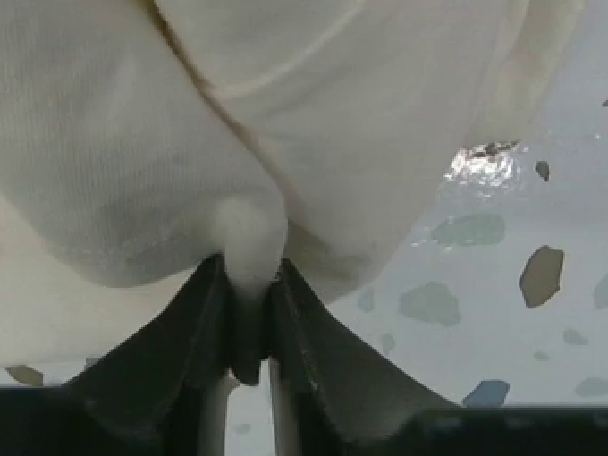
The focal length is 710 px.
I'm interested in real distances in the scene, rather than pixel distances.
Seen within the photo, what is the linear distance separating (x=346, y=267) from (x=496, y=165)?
0.06m

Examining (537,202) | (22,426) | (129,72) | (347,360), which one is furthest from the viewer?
(537,202)

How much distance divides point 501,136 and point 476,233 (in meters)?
0.03

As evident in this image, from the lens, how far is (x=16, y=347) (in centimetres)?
20.8

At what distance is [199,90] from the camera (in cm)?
12.6

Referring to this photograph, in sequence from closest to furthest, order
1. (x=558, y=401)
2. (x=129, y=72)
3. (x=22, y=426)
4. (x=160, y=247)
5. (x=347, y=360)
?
(x=22, y=426) < (x=347, y=360) < (x=129, y=72) < (x=160, y=247) < (x=558, y=401)

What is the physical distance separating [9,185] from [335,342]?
68 mm

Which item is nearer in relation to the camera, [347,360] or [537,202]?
[347,360]

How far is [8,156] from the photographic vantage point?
119 millimetres

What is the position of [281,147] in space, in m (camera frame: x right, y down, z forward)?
(-0.004, -0.016, 0.136)

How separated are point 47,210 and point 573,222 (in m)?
0.15

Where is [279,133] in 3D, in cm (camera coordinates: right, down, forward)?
(-0.5, -1.8, 13.3)

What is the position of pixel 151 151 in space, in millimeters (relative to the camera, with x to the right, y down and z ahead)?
(-27, -14, 123)

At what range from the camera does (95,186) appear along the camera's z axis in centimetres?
12.5

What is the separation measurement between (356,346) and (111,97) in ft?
0.19

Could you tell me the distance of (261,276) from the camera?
134 millimetres

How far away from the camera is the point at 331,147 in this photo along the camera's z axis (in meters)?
0.14

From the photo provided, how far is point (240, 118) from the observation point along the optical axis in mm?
129

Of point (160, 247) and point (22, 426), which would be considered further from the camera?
point (160, 247)

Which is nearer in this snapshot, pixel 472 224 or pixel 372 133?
pixel 372 133

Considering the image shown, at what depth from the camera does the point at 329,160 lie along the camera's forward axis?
14.1 centimetres

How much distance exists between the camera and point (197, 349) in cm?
9.9
